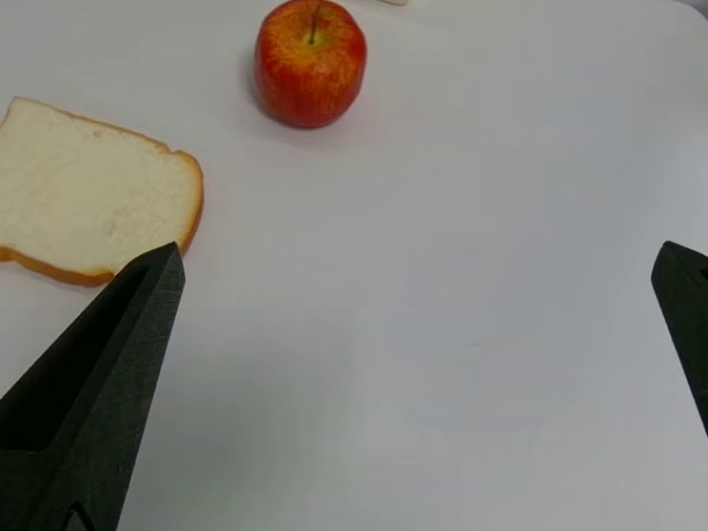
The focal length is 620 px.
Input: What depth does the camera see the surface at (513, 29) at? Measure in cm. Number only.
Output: 54.3
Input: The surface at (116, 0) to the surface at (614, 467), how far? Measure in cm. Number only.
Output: 48.6
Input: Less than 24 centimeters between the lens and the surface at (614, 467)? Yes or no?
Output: no
